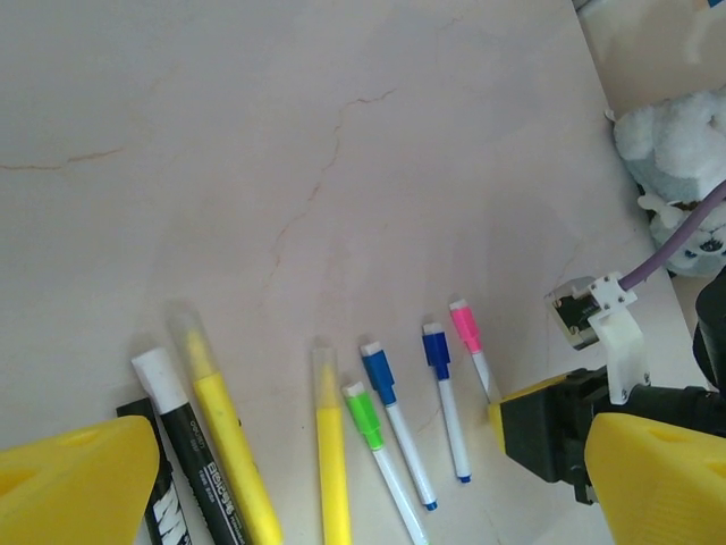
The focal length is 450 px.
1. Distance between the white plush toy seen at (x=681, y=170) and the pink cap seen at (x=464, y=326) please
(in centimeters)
37.8
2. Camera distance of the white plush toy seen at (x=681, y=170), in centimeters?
51.9
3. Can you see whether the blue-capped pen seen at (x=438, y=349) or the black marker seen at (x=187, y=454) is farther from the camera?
blue-capped pen
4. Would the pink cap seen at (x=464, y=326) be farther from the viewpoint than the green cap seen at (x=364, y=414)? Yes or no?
Yes
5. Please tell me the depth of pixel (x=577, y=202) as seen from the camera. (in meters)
0.504
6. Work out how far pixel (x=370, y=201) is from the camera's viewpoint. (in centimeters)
33.5
